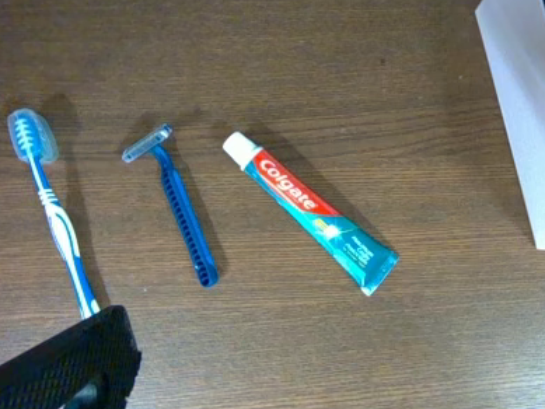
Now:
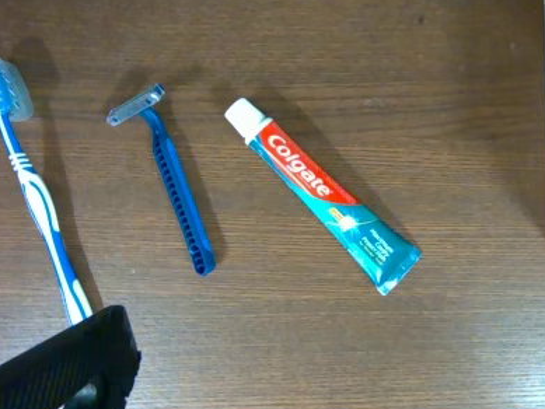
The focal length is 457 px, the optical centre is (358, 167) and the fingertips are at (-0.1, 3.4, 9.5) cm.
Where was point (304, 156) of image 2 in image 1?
[291, 176]
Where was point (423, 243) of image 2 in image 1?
[400, 247]
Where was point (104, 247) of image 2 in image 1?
[119, 269]
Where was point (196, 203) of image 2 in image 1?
[200, 225]
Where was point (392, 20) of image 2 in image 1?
[359, 62]
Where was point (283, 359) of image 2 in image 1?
[282, 362]
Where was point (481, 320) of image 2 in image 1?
[456, 314]
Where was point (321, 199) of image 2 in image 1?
[307, 211]
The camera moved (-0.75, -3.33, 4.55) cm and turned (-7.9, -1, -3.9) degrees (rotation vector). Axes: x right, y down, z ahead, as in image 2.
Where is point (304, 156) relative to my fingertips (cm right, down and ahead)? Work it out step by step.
In image 1: (291, 176)
Lens distortion: small
Without the rotation = (291, 176) rotated by (7.9, 1, 3.9) degrees = (300, 108)
Shift in y = 108 - 156 = -48 px
Pixels from centre = 108 - 167 = -59 px
Depth = (focal length * move down - pixels from centre * move ahead) / shift = (457 * (-3.33) - (-59) * 4.55) / (-48) = (-1521.81 - (-268.45)) / (-48) = -1253.36 / (-48) = 26.1 cm
Right of the camera = (x - centre x) * depth / focal length = (304 - 358) * 26.1 / 457 = -3.1 cm
Down from the camera = (y - centre y) * depth / focal length = (156 - 167) * 26.1 / 457 = -0.6 cm
From the fingertips = (right, down, depth) - fingertips = (-3.1, -0.6, 26.1) - (-0.1, 3.4, 9.5) = (-3.0, -4.0, 16.6) cm
Would closing now pinch that exact spot? no
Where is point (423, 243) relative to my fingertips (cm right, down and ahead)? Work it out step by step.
In image 1: (400, 247)
Lens distortion: small
Without the rotation = (400, 247) rotated by (7.9, 1, 3.9) degrees = (404, 186)
Shift in y = 186 - 243 = -57 px
Pixels from centre = 186 - 167 = 19 px
Depth = (focal length * move down - pixels from centre * move ahead) / shift = (457 * (-3.33) - 19 * 4.55) / (-57) = (-1521.81 - 86.45) / (-57) = -1608.26 / (-57) = 28.2 cm
Right of the camera = (x - centre x) * depth / focal length = (423 - 358) * 28.2 / 457 = 4.0 cm
Down from the camera = (y - centre y) * depth / focal length = (243 - 167) * 28.2 / 457 = 4.7 cm
From the fingertips = (right, down, depth) - fingertips = (4.0, 4.7, 28.2) - (-0.1, 3.4, 9.5) = (4.1, 1.3, 18.7) cm
Would closing now pinch that exact spot? no
